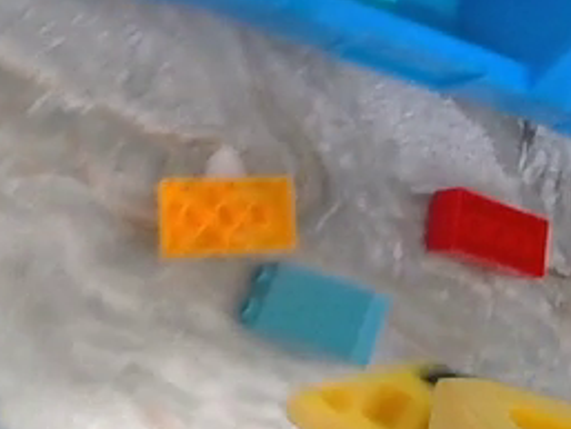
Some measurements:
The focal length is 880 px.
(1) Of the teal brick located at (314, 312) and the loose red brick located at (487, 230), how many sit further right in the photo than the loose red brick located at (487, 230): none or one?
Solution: none
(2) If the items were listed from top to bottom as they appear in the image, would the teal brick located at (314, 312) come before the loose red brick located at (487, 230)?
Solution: no
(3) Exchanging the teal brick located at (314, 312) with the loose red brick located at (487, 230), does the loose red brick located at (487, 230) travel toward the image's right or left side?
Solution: left
